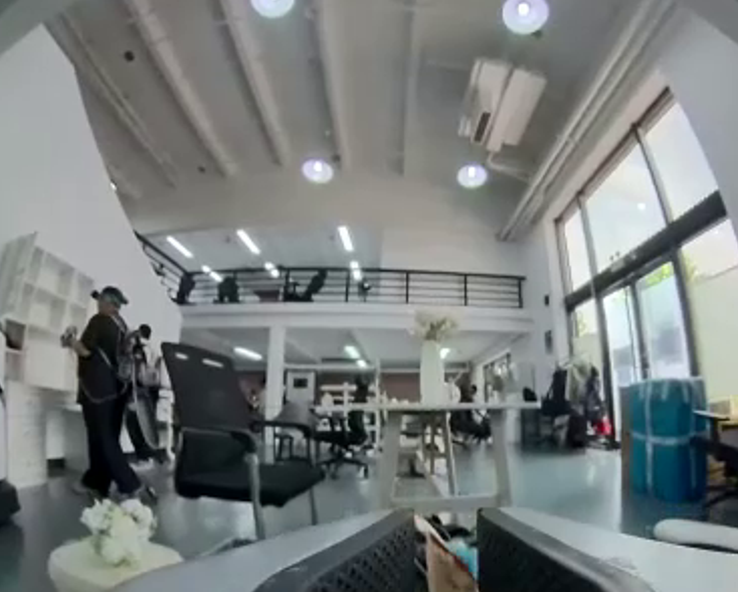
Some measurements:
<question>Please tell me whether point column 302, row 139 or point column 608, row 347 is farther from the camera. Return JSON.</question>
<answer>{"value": "point column 302, row 139"}</answer>
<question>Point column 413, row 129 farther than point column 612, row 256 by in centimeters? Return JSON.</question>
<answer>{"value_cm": 188}</answer>
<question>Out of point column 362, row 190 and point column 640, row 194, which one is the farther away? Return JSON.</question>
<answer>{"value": "point column 362, row 190"}</answer>
